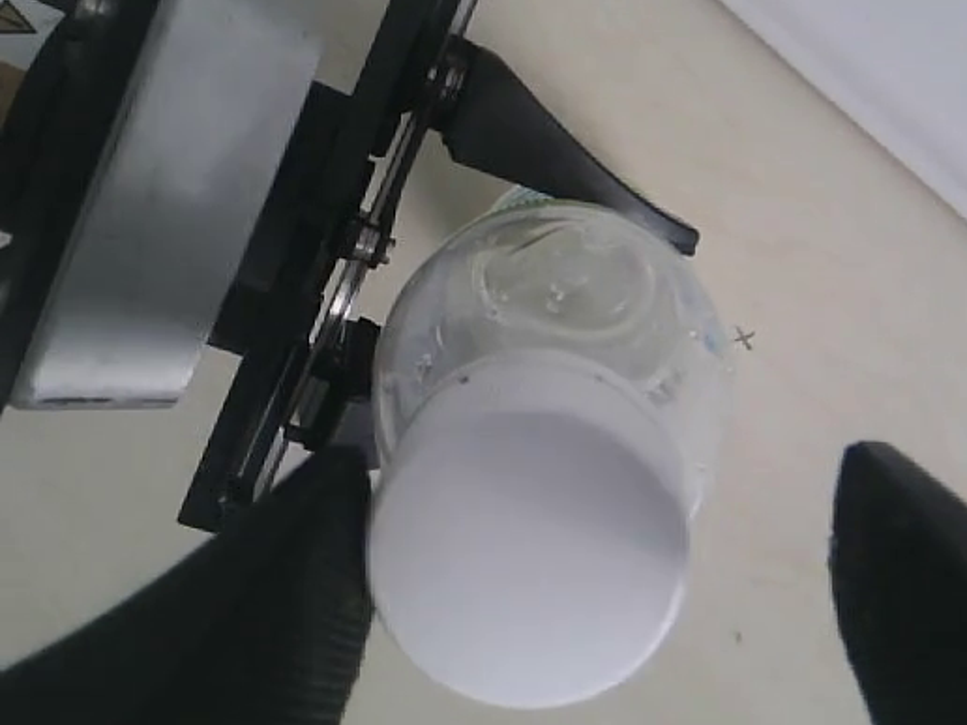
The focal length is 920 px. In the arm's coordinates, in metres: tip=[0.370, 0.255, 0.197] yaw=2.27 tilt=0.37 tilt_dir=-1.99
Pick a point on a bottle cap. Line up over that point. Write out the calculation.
Bottle cap: at (527, 562)
Going straight down, the gripper lands at: (609, 514)
Error right in the picture ≈ -0.009 m
Error up in the picture ≈ -0.003 m
Picture right, in the arm's axes = (cos(yaw), sin(yaw)) = (cos(2.27), sin(2.27)) = (-0.644, 0.765)
Picture up, in the arm's axes = (-sin(yaw), cos(yaw)) = (-0.765, -0.644)
Move = error right × picture right + error up × picture up = -0.009 × (-0.644, 0.765) + (-0.003) × (-0.765, -0.644) = (0.008, -0.005) m
Target = tip + move = (0.370, 0.255) + (0.008, -0.005) = (0.378, 0.250) m
Distance to move = √(0.008² + (-0.005)²) = 0.009 m
Lined up before the move (within 0.02 m)? 0.009 < 0.02, so yes
